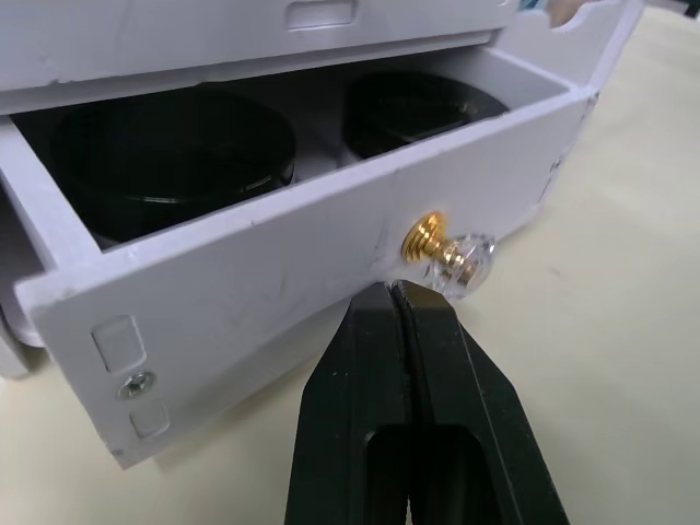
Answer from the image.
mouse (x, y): no mouse visible
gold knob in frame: yep
